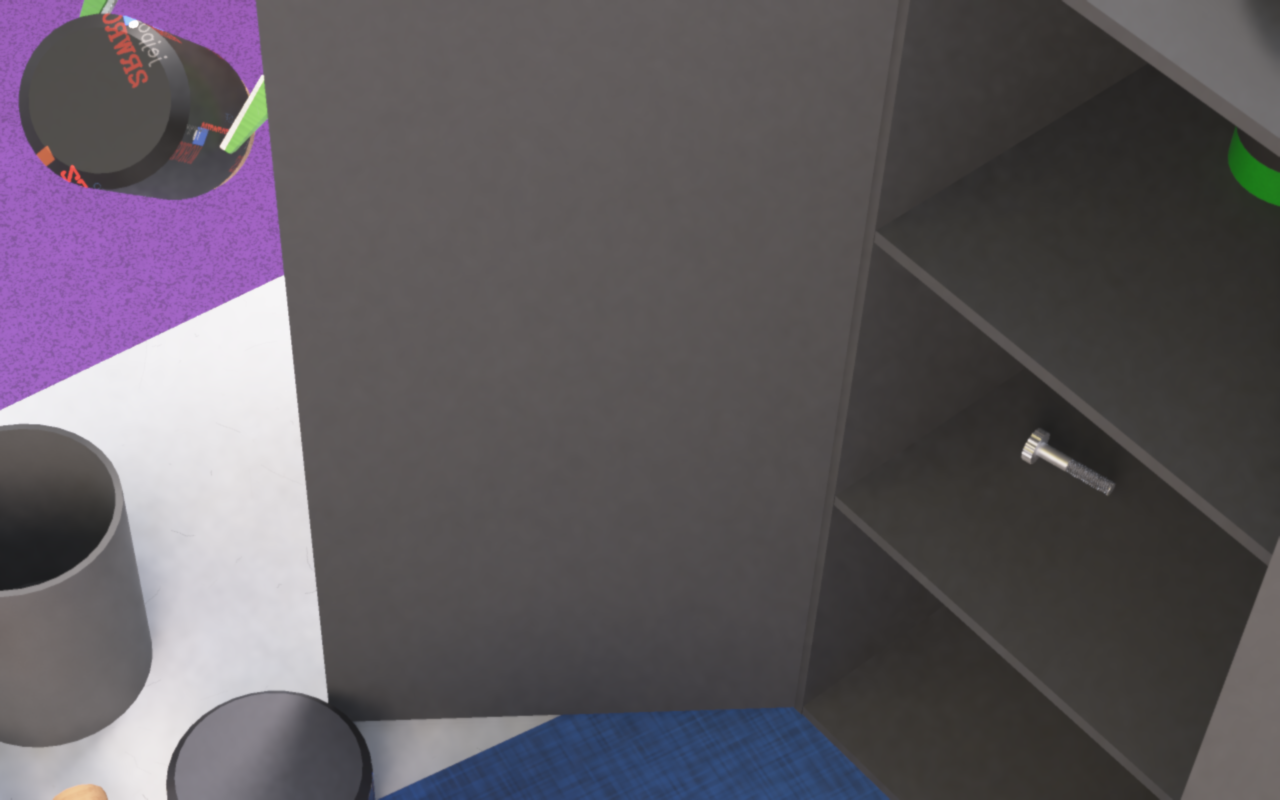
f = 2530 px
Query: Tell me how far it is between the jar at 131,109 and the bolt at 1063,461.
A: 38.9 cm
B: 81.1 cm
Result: A: 38.9 cm
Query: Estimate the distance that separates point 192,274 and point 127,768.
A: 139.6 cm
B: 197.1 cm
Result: A: 139.6 cm
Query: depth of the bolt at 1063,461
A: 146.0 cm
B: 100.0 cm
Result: B: 100.0 cm
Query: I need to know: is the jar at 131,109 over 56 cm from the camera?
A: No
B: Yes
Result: B: Yes
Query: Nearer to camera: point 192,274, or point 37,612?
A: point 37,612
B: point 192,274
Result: A: point 37,612
